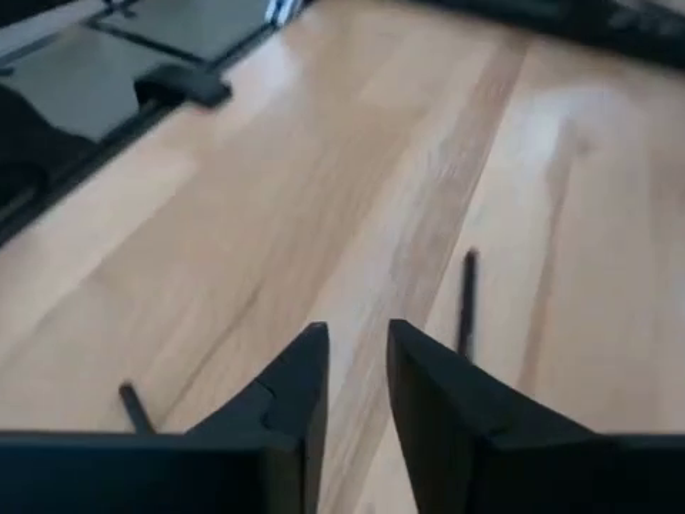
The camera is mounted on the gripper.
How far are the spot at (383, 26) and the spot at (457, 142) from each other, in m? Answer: 0.15 m
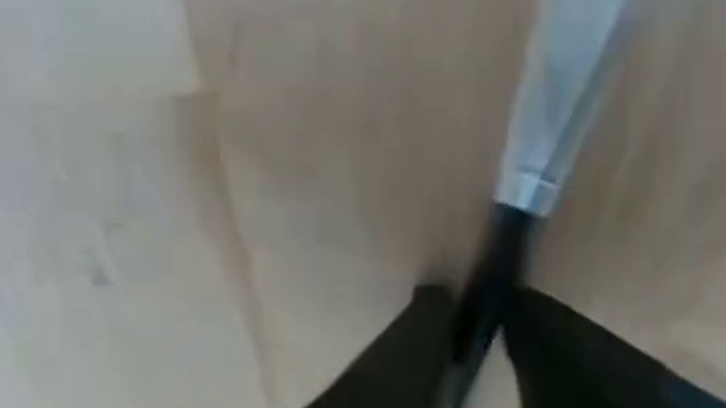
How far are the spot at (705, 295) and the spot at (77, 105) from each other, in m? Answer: 0.09 m
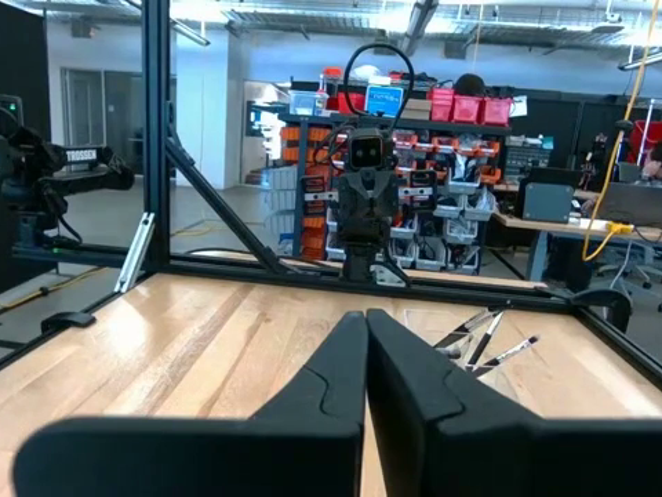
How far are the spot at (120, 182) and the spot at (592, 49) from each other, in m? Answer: 5.02 m
